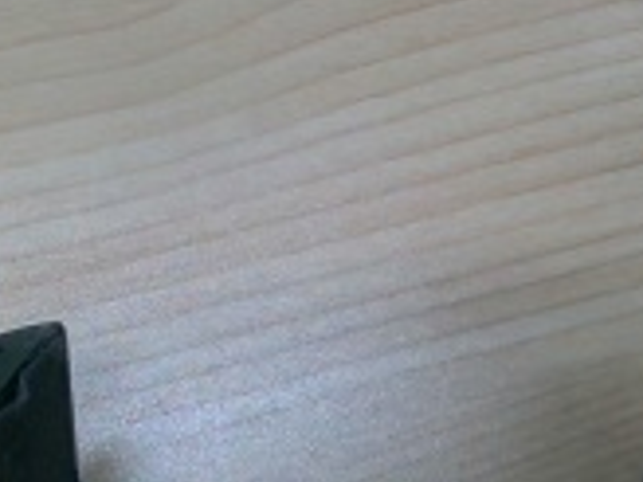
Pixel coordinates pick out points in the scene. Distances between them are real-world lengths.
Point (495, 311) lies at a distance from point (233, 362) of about 0.04 meters.
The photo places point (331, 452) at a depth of 0.11 meters.
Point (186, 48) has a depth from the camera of 0.15 meters.
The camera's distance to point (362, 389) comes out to 0.11 meters.
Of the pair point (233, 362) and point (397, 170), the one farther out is point (397, 170).
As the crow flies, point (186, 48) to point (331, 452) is 0.08 meters.
